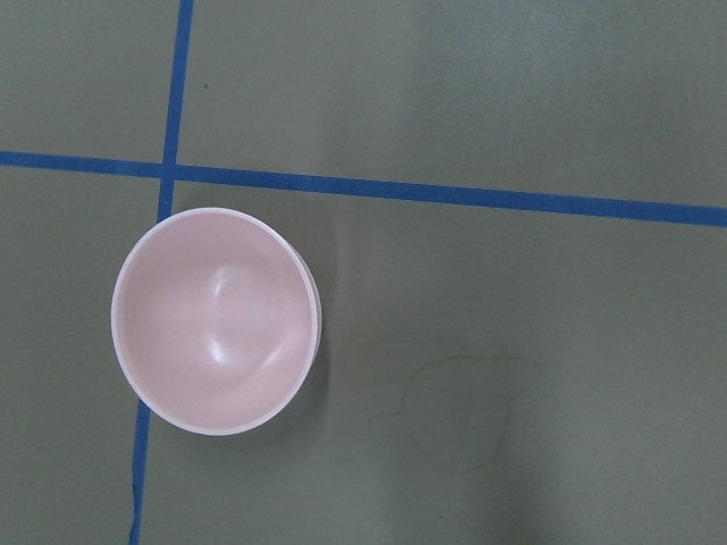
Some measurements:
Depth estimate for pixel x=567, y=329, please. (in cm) 29.8 centimetres
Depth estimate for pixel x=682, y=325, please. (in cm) 28.5 centimetres
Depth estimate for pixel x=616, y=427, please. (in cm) 29.3 centimetres
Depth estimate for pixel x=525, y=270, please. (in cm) 30.3 centimetres
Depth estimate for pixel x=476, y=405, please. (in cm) 31.0 centimetres
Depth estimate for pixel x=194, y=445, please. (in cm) 35.2 centimetres
